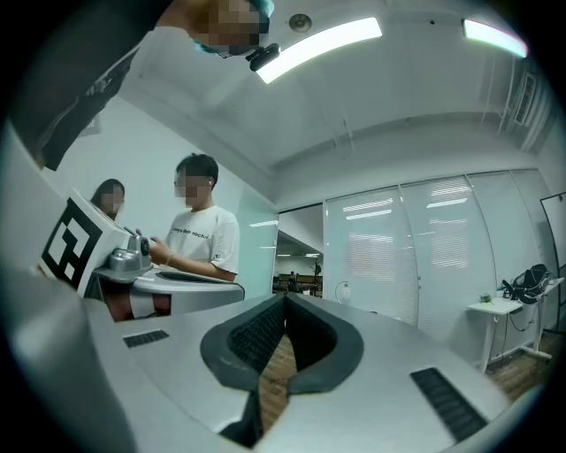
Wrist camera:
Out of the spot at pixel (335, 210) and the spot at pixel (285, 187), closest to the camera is the spot at pixel (335, 210).
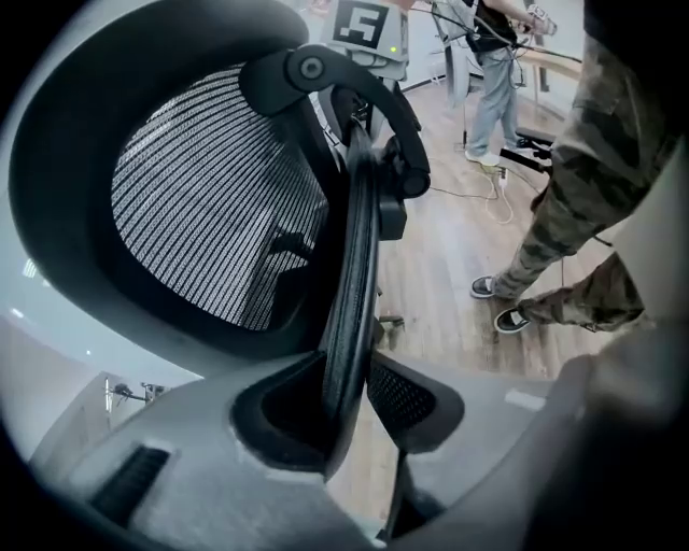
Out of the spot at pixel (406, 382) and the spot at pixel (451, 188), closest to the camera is the spot at pixel (406, 382).
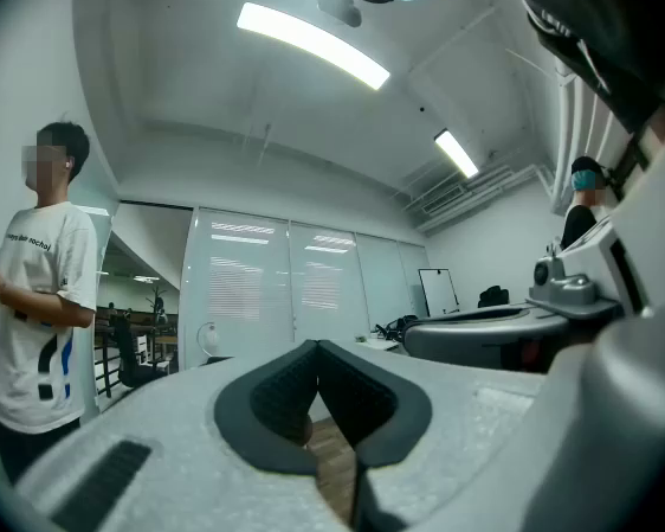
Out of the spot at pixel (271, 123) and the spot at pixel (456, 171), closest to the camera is the spot at pixel (271, 123).
